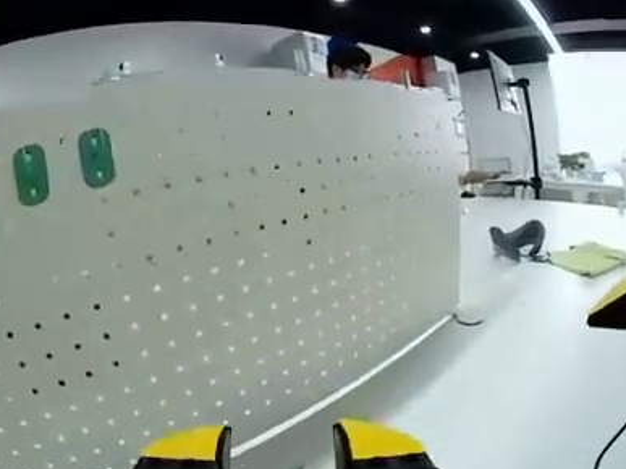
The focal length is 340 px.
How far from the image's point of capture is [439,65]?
14.690ft

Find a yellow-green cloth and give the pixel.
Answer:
(591, 259)

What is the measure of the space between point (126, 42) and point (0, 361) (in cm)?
296.1

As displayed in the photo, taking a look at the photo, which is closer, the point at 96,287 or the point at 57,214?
the point at 57,214

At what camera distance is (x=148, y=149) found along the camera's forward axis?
0.770ft

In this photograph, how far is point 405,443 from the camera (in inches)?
3.10

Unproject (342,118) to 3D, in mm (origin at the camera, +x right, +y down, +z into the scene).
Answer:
(33, -125, 356)

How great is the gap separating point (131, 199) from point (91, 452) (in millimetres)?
227

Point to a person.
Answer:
(348, 59)

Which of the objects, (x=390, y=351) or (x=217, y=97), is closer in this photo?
(x=217, y=97)

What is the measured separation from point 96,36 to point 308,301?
9.715 ft

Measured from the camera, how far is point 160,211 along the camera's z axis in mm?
246

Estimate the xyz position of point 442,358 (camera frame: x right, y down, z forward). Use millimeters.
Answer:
(190, 172, 443)

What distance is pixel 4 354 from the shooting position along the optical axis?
16.6cm

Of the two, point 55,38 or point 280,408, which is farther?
point 55,38

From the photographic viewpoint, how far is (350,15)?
10.963ft

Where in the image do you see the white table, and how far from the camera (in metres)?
(510,421), 0.291 metres

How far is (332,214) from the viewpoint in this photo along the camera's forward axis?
0.36 m

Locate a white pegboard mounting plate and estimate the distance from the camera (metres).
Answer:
(185, 259), 0.262 metres

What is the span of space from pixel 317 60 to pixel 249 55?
68.9cm

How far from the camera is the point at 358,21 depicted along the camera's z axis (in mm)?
3487
